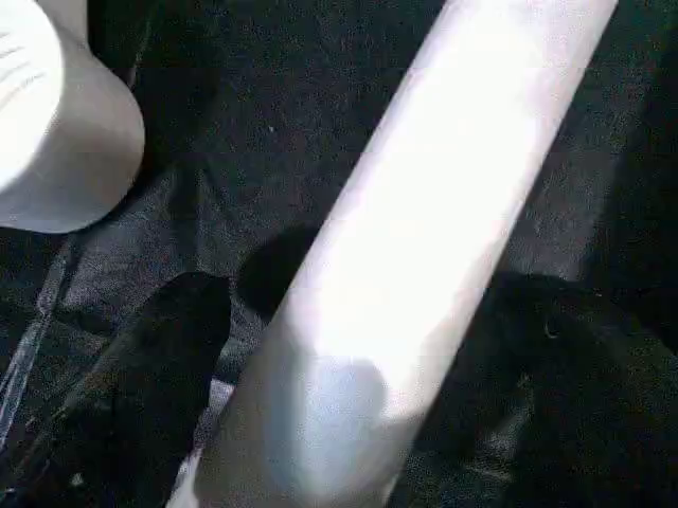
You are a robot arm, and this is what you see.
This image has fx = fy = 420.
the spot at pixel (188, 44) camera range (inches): 5
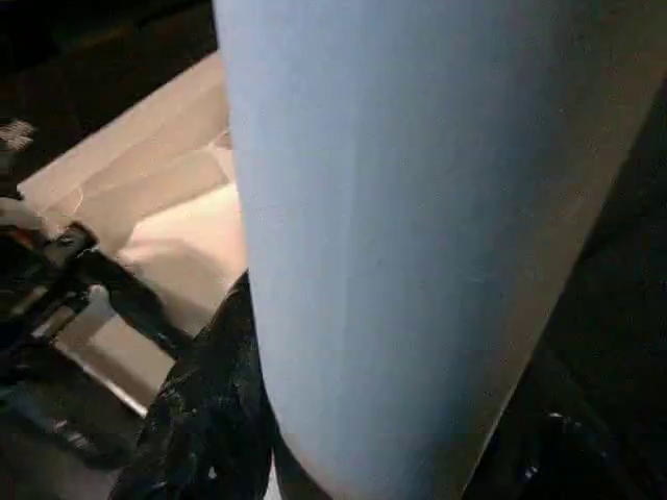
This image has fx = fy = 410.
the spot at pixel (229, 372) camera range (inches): 3
